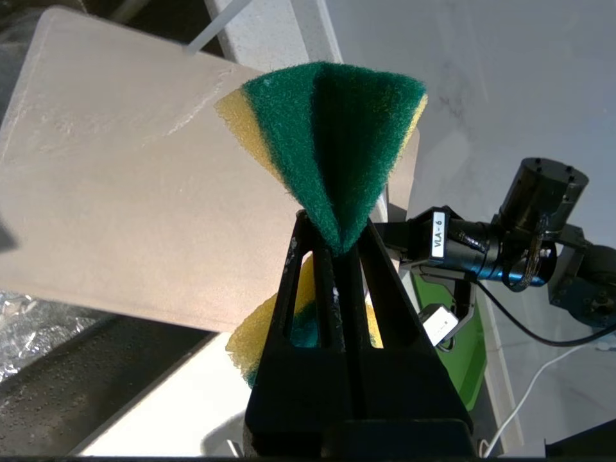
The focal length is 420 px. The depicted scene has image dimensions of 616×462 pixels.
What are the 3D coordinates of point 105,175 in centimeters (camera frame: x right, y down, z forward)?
(-16.8, -4.6, 34.1)

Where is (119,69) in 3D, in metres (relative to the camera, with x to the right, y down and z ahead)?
(-0.163, -0.139, 0.355)

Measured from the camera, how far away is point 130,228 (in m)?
0.342

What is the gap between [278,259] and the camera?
1.249 ft

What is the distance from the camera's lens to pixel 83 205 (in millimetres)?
331

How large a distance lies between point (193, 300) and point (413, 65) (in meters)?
0.466

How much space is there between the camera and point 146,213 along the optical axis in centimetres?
34.8

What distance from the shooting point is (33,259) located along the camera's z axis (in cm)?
31.1

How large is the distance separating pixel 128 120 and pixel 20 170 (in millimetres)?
92

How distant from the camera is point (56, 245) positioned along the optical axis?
0.319 meters

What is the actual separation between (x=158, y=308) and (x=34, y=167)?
14.9 cm

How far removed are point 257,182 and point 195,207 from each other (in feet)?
0.205

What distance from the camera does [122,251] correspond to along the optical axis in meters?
0.336

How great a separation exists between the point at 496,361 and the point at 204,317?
37.53 inches

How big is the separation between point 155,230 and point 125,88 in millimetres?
126

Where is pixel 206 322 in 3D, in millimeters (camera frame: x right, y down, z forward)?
(-86, 77, 348)

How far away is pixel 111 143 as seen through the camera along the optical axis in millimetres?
347

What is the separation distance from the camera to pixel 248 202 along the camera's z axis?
0.383 meters
